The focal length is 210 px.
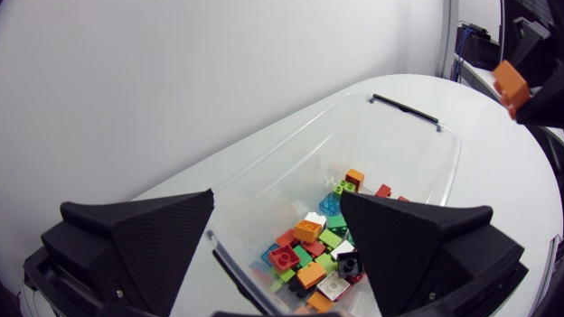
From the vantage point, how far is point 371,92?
1.996ft

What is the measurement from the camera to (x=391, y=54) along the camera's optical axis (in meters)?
0.724

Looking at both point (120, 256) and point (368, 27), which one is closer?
point (120, 256)

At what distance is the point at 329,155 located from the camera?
304 millimetres

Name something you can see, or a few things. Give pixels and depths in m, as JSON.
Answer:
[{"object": "bricks", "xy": [318, 248], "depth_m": 0.275}]

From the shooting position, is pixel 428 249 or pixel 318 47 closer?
pixel 428 249

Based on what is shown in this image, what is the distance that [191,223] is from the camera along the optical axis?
0.276ft

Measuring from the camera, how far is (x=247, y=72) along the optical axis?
0.450 meters

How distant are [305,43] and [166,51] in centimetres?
35.4

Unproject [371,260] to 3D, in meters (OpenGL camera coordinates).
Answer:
(0.041, -0.048, -0.080)

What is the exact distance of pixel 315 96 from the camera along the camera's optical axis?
0.617m

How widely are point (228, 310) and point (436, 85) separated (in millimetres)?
934

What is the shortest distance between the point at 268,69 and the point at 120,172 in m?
0.461

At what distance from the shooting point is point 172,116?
0.406 m

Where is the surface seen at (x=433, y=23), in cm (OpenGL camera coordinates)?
(96.5, 81.1, -80.4)

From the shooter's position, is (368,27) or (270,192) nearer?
(270,192)

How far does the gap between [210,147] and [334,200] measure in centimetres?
33.8

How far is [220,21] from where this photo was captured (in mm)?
342
